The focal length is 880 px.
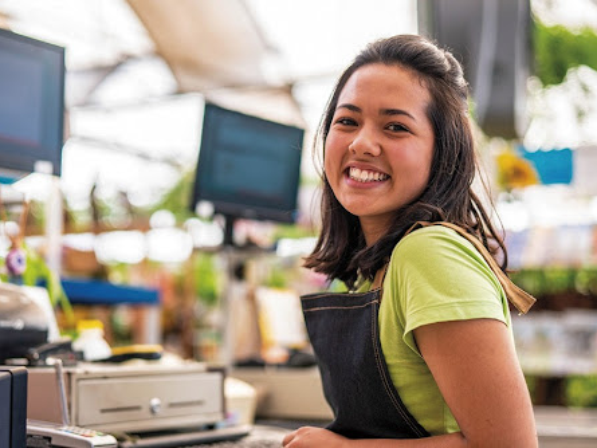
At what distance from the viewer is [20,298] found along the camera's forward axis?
173cm

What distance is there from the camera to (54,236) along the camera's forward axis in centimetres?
357

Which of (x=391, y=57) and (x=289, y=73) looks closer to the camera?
(x=391, y=57)

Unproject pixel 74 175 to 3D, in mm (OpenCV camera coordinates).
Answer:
(-2662, -582, 10452)

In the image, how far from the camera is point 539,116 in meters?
5.18

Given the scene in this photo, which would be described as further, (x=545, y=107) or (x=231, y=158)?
(x=545, y=107)

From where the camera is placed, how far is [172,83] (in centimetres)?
955

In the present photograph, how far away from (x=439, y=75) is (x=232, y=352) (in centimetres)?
181

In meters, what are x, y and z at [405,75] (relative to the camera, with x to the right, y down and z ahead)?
(0.16, -0.22, 1.33)

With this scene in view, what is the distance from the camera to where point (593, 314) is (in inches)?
157

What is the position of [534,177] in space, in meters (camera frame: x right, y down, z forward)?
(1.01, -0.20, 3.80)

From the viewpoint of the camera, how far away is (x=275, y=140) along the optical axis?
303 cm

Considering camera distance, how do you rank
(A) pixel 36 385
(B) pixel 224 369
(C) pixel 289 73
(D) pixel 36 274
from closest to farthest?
1. (A) pixel 36 385
2. (B) pixel 224 369
3. (D) pixel 36 274
4. (C) pixel 289 73

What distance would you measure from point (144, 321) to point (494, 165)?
2482 mm

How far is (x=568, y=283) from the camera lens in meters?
4.16

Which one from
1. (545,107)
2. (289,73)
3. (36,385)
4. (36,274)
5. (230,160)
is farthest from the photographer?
(289,73)

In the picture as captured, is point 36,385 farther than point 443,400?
Yes

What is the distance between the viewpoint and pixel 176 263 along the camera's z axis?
23.3ft

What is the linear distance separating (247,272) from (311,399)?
0.76m

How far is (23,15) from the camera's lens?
8.51 metres

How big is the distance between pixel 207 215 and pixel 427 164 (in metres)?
1.63

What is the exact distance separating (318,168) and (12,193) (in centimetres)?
65

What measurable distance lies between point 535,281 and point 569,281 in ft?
0.49
